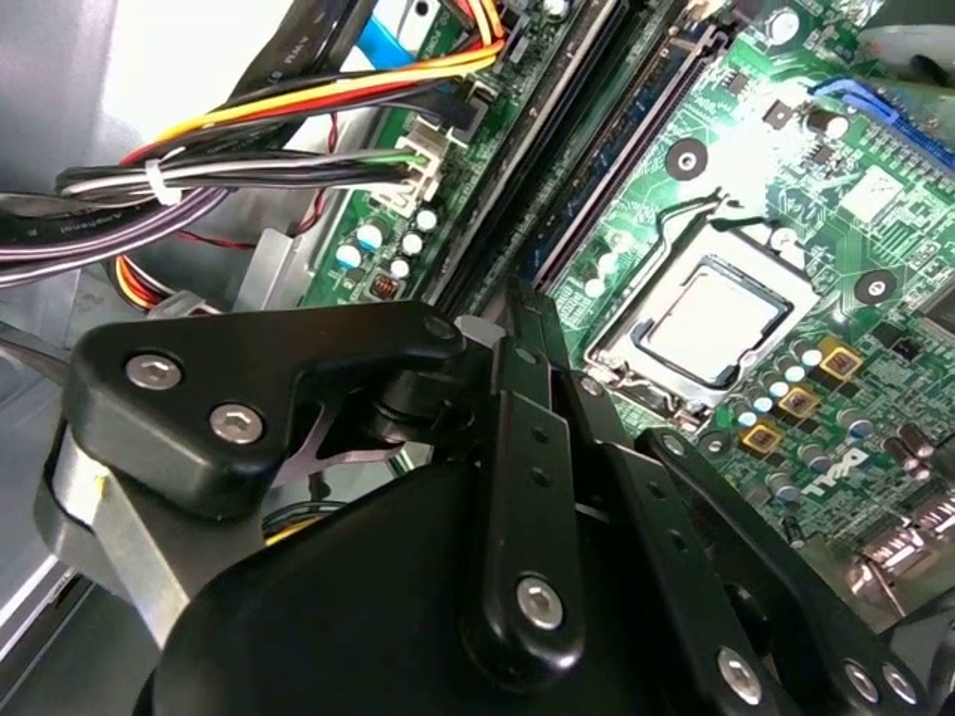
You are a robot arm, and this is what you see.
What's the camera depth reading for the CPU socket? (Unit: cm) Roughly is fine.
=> It's about 18 cm away.
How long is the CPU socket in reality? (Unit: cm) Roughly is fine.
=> Around 7 cm, longest side.
